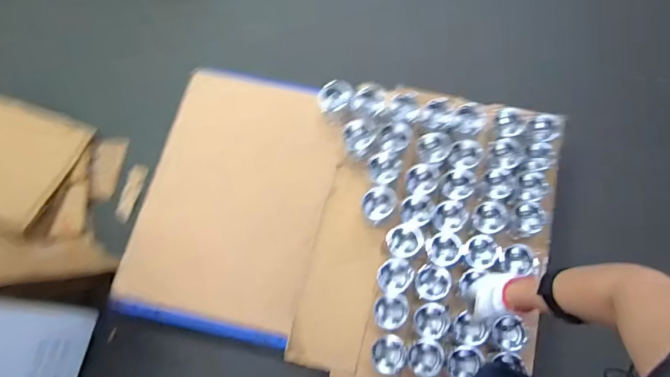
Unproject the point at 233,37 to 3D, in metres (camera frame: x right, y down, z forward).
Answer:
(-0.452, -0.688, 2.129)

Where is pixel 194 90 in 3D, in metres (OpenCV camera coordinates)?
(-0.477, -0.335, 1.601)

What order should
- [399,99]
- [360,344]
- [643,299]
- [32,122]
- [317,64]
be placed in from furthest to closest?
[317,64], [32,122], [399,99], [360,344], [643,299]

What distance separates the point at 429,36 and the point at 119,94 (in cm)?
142.7

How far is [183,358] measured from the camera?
135.1cm

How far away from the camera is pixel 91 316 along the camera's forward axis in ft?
4.524

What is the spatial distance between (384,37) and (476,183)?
119.6 centimetres

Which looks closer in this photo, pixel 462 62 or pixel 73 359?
pixel 73 359

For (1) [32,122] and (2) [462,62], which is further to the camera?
(2) [462,62]

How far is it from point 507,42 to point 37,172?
1927 mm

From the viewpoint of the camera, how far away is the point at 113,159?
168.6cm

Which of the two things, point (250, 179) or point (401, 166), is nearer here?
point (401, 166)

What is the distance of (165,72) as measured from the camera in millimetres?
2035

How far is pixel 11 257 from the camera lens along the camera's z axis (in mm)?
1299

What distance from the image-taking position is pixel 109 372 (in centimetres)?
137.5

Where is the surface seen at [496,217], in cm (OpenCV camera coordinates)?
(47.1, 8.5, 122.6)

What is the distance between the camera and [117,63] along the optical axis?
6.581 feet

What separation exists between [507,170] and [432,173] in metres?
0.232

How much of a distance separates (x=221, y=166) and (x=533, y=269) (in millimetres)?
1196

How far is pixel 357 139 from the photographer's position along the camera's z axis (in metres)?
1.357

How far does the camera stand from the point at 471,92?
210.0 cm

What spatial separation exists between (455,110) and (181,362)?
113.5cm

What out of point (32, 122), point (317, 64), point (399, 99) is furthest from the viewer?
point (317, 64)
